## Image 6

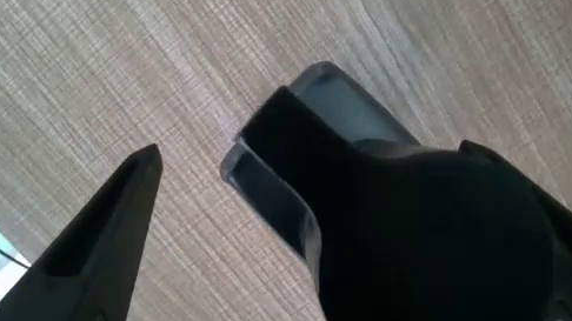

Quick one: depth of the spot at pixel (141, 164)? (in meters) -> Approx. 0.109 m
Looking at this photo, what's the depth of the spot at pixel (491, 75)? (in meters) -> Approx. 0.179 m
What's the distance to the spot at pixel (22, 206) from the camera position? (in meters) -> Approx. 0.182 m
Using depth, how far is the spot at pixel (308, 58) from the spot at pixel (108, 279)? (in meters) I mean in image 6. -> Approx. 0.127 m
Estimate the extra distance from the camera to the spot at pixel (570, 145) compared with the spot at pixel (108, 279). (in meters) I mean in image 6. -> Approx. 0.103 m
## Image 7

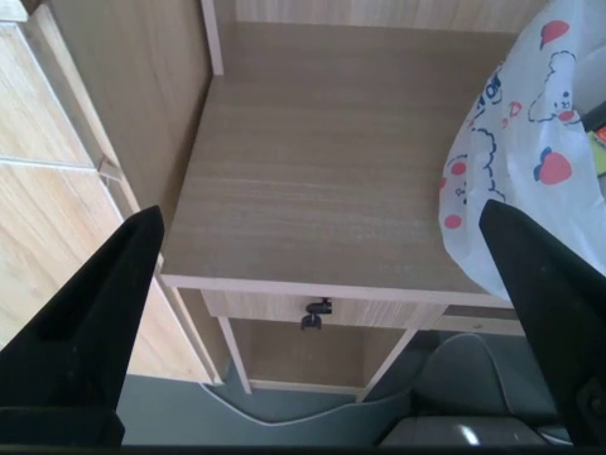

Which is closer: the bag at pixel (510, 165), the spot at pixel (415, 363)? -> The bag at pixel (510, 165)
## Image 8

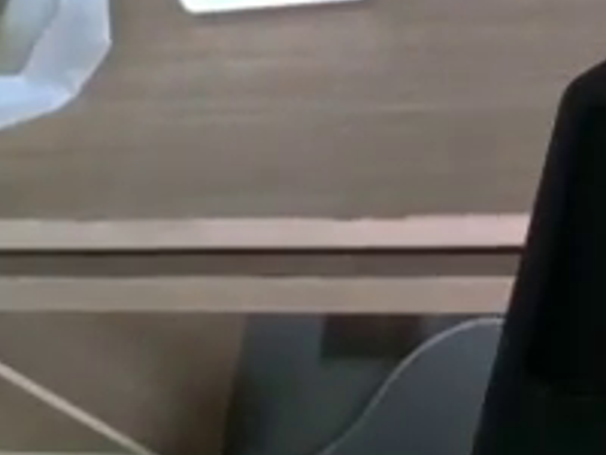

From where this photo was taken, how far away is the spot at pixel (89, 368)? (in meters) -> Approx. 0.945 m
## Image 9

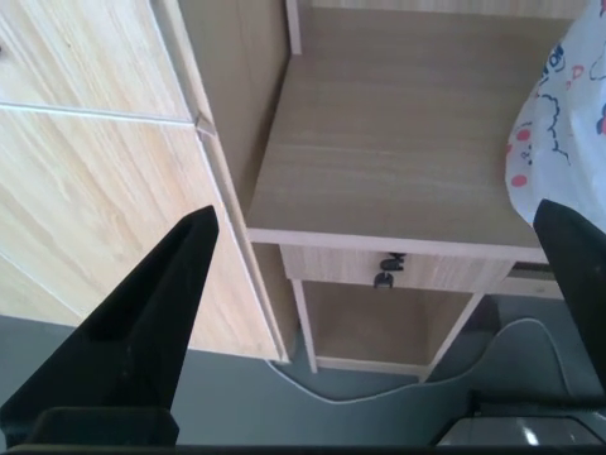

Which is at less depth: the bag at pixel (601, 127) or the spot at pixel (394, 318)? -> The bag at pixel (601, 127)
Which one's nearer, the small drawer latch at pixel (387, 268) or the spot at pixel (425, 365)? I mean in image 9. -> The small drawer latch at pixel (387, 268)
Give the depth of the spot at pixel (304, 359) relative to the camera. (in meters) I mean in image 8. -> Approx. 1.205 m
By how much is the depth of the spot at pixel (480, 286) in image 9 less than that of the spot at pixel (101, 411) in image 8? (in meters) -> 0.405 m
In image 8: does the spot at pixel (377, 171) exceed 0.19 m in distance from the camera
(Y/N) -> Y
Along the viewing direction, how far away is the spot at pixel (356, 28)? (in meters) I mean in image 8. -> Approx. 0.496 m
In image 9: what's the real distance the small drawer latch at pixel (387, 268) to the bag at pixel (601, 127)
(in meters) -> Approx. 0.258 m
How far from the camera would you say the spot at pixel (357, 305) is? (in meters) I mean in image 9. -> Approx. 1.052 m
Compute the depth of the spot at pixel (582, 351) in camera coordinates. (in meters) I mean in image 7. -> Approx. 0.090 m
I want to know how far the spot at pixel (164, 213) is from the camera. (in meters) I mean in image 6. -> Approx. 0.185 m
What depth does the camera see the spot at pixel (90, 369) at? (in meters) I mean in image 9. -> Approx. 0.079 m
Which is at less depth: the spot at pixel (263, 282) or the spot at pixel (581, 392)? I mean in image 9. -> The spot at pixel (263, 282)
